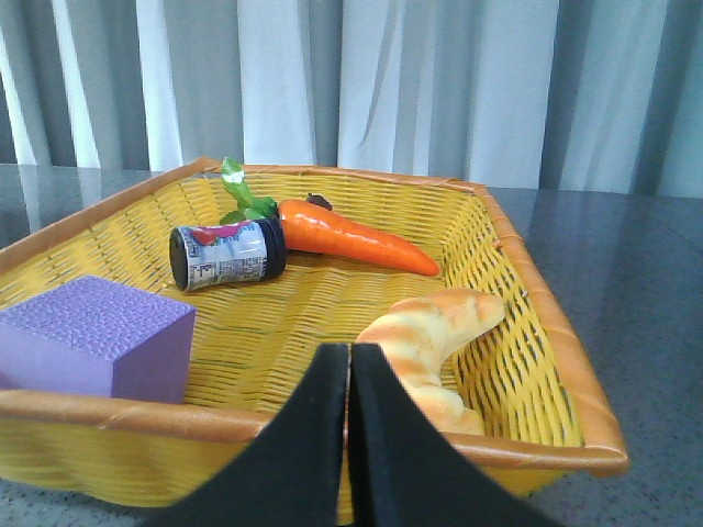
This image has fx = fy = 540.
From the camera's view, which side of the small printed can at [245, 251] should I push, right or left, to slide it away from the purple block at [93, 335]?
left
Suppose the image is mirrored so that its top and bottom trade places. Is the small printed can at [245, 251] then on the right or left side?
left
If the arm picks up the toy carrot at [313, 230] and sets it down on the croissant at [421, 329], is its sideways motion in the image rightward?
yes
When swapping the purple block at [93, 335] and the croissant at [421, 329], which object travels toward the right of the frame: the purple block at [93, 335] or the croissant at [421, 329]?
the purple block
Cutting a taut straight cable from the camera to each object, which object, the purple block at [93, 335] or the toy carrot at [313, 230], gets the longer cable?
the toy carrot
